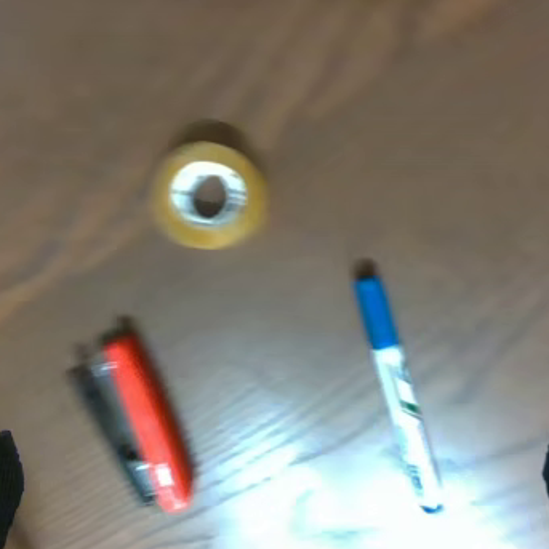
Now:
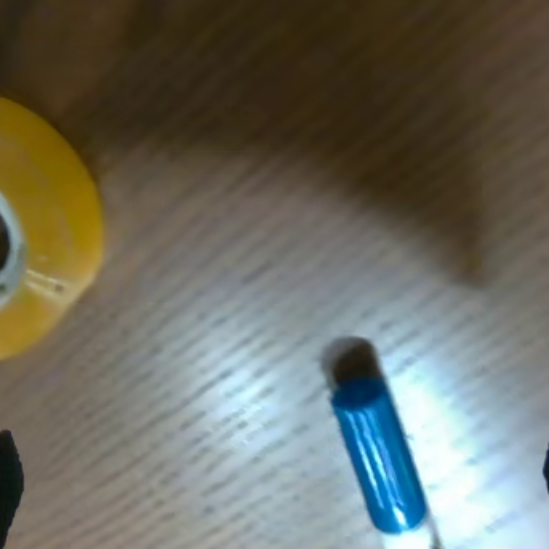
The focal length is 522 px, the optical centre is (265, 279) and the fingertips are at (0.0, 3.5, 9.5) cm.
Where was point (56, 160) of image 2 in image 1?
[253, 173]
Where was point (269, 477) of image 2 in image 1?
[319, 318]
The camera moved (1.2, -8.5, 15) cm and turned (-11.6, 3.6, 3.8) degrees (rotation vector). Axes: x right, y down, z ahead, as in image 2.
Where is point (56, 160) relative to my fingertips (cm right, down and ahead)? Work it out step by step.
In image 1: (253, 173)
Lens distortion: small
With the camera's turn undone = (253, 173) rotated by (11.6, -3.6, -3.8) degrees = (207, 58)
Parallax in x = 207 - 56 = 151 px
Pixels from centre = 207 - 265 = -58 px
Depth = (focal length × move right - pixels from centre × move ahead) / parallax = (522 × 1.2 - (-58) × 15) / 151 = (626.4 - (-870)) / 151 = 1496.4 / 151 = 9.9 cm
Right of the camera = (x - centre x) × depth / focal length = (56 - 265) × 9.9 / 522 = -4.0 cm
Down from the camera = (y - centre y) × depth / focal length = (160 - 279) × 9.9 / 522 = -2.3 cm
Offset = (right, down, depth) - fingertips = (-4.0, -2.3, 9.9) - (0.0, 3.5, 9.5) = (-4.0, -5.8, 0.4) cm
Would the fingertips close on that exact spot? no
